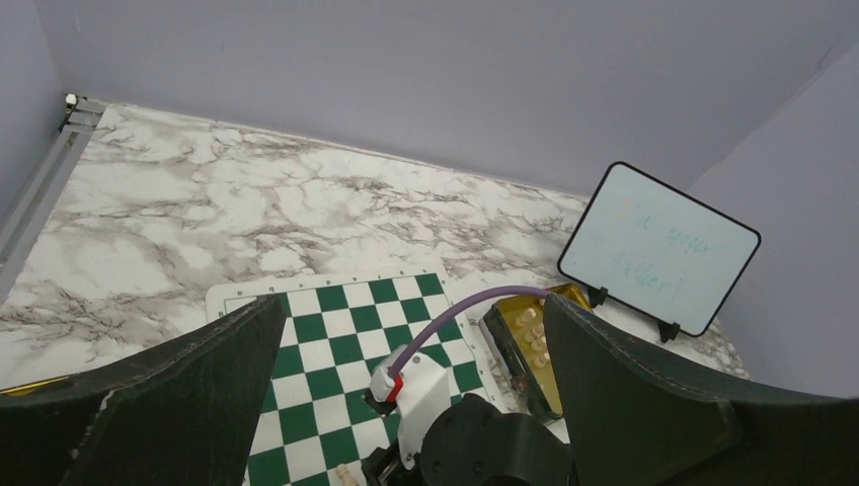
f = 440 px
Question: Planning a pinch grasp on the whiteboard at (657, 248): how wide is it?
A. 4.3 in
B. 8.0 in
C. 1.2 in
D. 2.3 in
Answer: B

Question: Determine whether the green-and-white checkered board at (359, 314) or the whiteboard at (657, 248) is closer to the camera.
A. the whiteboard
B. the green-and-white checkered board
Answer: B

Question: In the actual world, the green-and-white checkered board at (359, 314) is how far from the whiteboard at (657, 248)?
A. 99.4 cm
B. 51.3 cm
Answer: B

